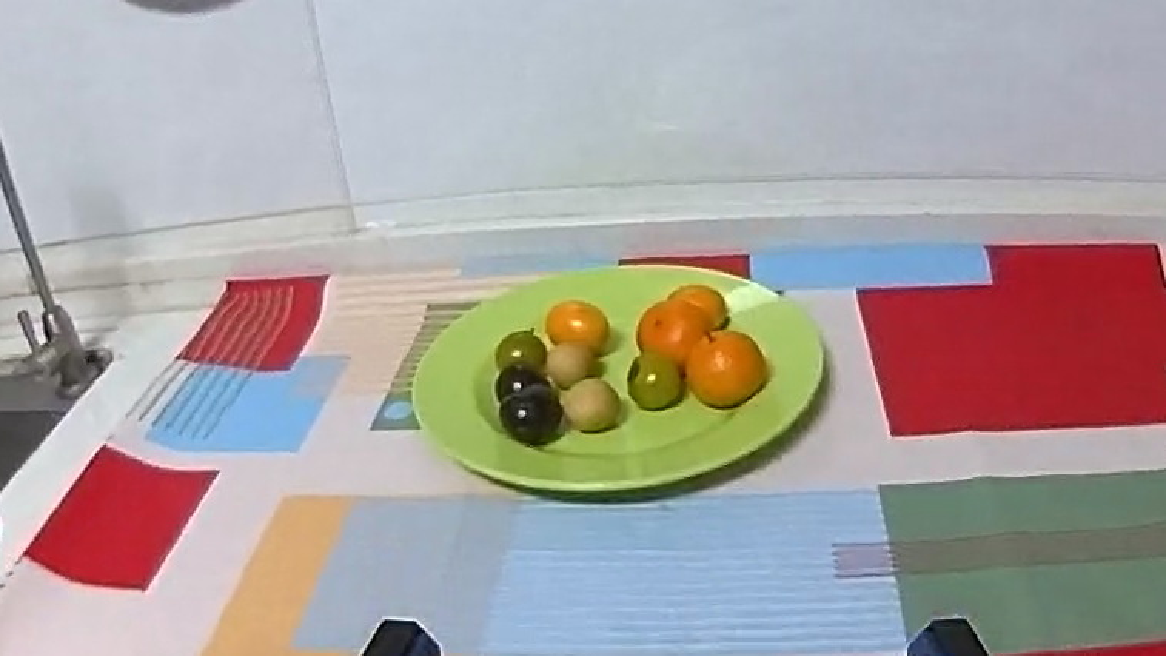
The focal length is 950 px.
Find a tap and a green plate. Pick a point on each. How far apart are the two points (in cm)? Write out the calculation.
Tap: at (56, 347), depth ≈ 57.1 cm
Green plate: at (672, 444), depth ≈ 45.9 cm
Gap across the image ≈ 44.1 cm
Depth gap = 57.1 − 45.9 = 11.2 cm
Distance = √(gap across the image² + depth gap²) = √(44.1² + 11.2²) = 45.5 cm
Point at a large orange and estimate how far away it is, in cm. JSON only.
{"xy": [723, 374], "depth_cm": 47.0}
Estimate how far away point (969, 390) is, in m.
0.49
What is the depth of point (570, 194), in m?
0.61
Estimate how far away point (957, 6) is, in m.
0.53
